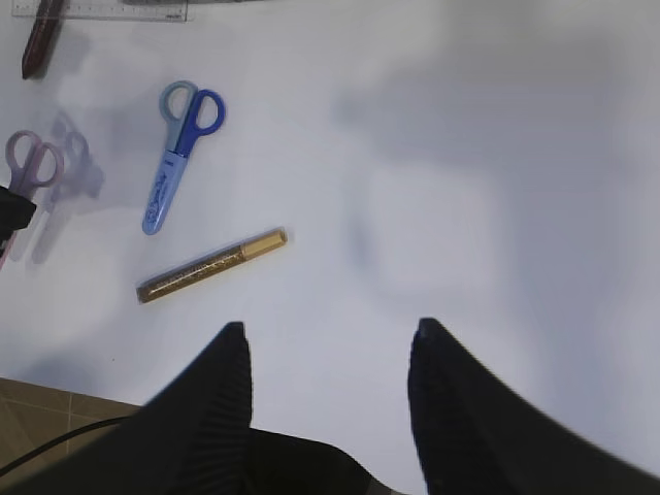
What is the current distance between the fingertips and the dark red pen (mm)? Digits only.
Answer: 423
